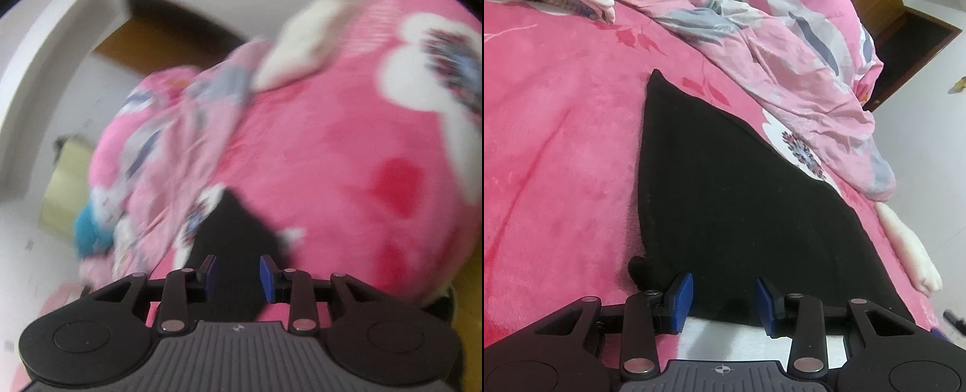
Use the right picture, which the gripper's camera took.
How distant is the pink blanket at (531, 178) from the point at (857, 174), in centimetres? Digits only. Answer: 79.0
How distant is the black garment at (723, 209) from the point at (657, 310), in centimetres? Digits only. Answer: 12.7
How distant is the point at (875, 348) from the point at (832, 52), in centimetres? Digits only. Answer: 94.6
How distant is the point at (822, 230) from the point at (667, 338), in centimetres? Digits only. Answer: 25.7
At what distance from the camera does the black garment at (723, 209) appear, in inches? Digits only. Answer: 8.7
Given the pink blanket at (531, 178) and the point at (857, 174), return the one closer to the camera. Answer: pink blanket at (531, 178)
